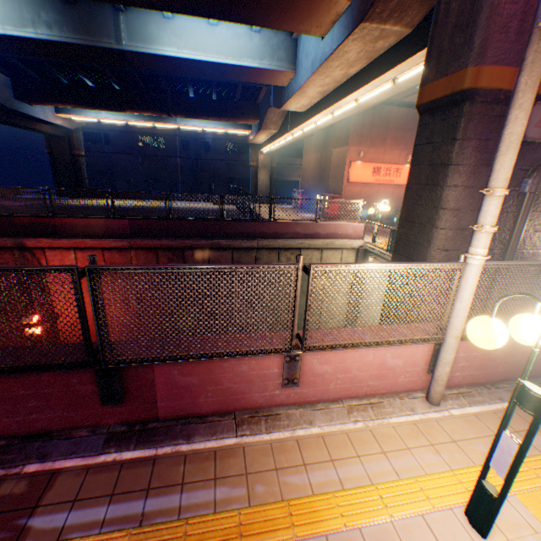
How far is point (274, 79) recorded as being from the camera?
43.1 ft

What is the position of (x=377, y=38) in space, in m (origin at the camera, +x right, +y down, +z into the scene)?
(2.94, -6.37, 7.43)

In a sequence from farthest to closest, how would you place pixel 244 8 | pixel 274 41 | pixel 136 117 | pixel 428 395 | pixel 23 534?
pixel 136 117, pixel 274 41, pixel 244 8, pixel 428 395, pixel 23 534

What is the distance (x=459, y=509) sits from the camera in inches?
111

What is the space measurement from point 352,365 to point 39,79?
27.5 meters

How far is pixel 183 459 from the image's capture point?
125 inches

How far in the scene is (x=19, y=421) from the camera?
3.26 meters

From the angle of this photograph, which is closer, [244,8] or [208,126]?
[244,8]

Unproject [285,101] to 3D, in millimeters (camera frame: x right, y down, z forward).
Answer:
(774, -8865, 14148)

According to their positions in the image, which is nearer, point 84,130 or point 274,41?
point 274,41

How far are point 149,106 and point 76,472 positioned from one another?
24.4 meters

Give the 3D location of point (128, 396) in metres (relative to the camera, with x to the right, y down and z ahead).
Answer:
(-1.80, 1.59, 3.42)

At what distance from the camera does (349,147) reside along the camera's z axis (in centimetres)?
2130

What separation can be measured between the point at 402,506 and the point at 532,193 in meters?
5.61

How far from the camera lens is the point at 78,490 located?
9.23ft

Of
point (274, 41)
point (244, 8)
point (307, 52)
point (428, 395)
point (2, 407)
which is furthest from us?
point (274, 41)

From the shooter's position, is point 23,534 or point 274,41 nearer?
point 23,534

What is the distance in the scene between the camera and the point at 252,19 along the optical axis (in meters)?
8.36

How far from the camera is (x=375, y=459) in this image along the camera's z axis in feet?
10.8

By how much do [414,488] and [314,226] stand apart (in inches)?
490

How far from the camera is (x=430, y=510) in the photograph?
2.80 metres

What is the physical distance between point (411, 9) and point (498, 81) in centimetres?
363

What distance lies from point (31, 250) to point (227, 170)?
34881 millimetres
